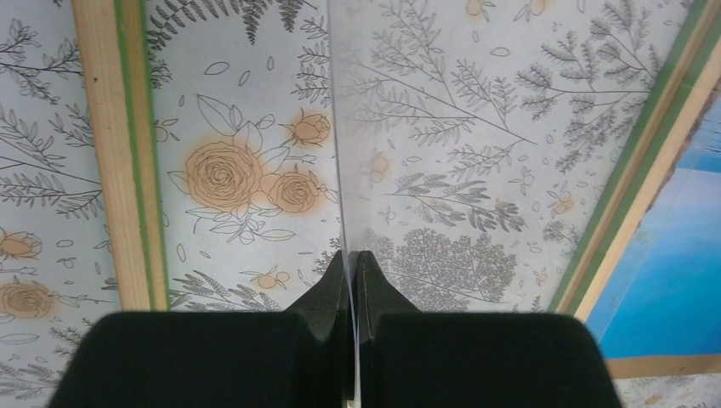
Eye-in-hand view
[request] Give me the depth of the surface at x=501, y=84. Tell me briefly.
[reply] Estimated at 8.3 in.
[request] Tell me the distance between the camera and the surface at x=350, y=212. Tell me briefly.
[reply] The surface at x=350, y=212 sits about 9.0 in away.
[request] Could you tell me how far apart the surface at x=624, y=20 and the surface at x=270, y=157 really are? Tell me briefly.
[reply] Around 8.6 in.
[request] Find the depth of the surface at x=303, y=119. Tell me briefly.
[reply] It's roughly 7.8 in from the lens.
